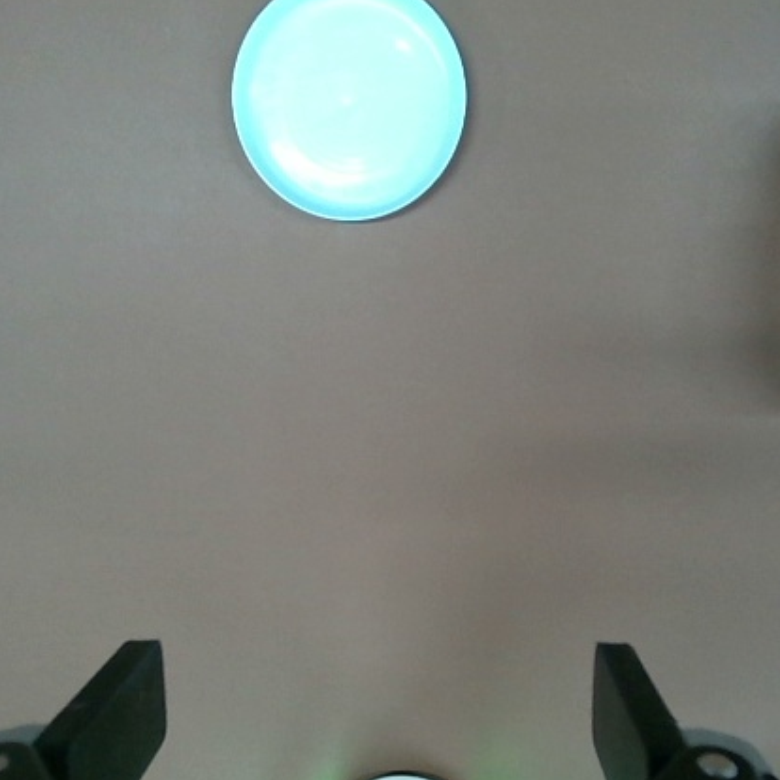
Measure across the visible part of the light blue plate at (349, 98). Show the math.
Physical span ≈ 18.5 cm
Opposite edges: (232, 96), (466, 96)
Span in the image = 466 − 232 = 234 px
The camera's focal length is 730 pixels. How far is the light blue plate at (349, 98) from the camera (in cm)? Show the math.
Depth = focal length × physical span / span in the image = 730 × 18.5 / 234 = 57.7 cm
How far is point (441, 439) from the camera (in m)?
0.65
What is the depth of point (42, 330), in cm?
63.9
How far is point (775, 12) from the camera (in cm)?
56.2
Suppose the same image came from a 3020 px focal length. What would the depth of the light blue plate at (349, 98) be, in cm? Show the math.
Depth = focal length × physical span / span in the image = 3020 × 18.5 / 234 = 238.8 cm
